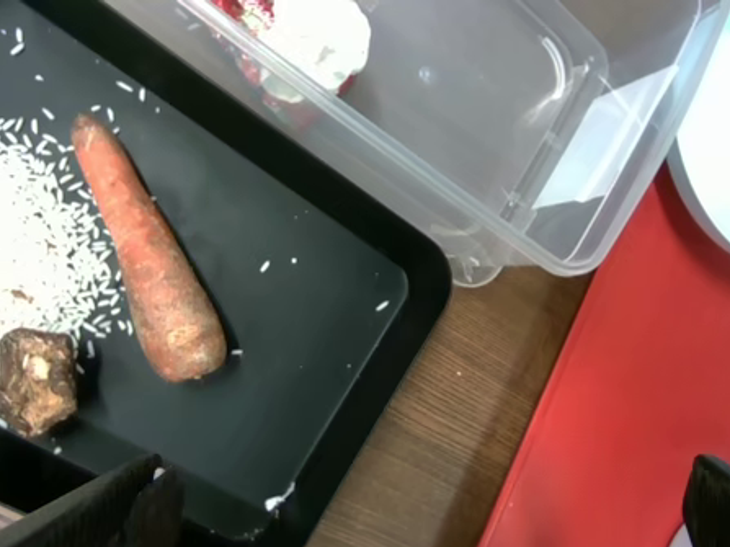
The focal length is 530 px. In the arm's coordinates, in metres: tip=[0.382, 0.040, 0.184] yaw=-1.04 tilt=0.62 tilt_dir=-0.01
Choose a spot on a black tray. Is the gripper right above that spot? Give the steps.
Black tray: at (319, 345)
Where the gripper would land: (301, 381)
Error right in the picture ≈ 0.009 m
Error up in the picture ≈ 0.018 m
Picture right, in the arm's axes = (cos(yaw), sin(yaw)) = (cos(-1.04), sin(-1.04)) = (0.506, -0.862)
Picture up, in the arm's axes = (-sin(yaw), cos(yaw)) = (0.862, 0.506)
Move = error right × picture right + error up × picture up = 0.009 × (0.506, -0.862) + 0.018 × (0.862, 0.506) = (0.020, 0.001) m
Goal = tip + move = (0.382, 0.040) + (0.020, 0.001) = (0.402, 0.041) m
Length of the move = √(0.020² + 0.001²) = 0.02002 m
Lined up (within 0.02 m)? 0.02002 ≥ 0.02, so no
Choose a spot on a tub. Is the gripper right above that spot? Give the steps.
Tub: at (562, 149)
Where the gripper would land: (301, 381)
Error right in the picture ≈ 0.148 m
Error up in the picture ≈ 0.135 m
Picture right, in the arm's axes = (cos(yaw), sin(yaw)) = (cos(-1.04), sin(-1.04)) = (0.506, -0.862)
Picture up, in the arm's axes = (-sin(yaw), cos(yaw)) = (0.862, 0.506)
Move = error right × picture right + error up × picture up = 0.148 × (0.506, -0.862) + 0.135 × (0.862, 0.506) = (0.191, -0.059) m
Goal = tip + move = (0.382, 0.040) + (0.191, -0.059) = (0.573, -0.019) m
Length of the move = √(0.191² + (-0.059)²) = 0.200 m
Lined up (within 0.02 m)? 0.200 ≥ 0.02, so no
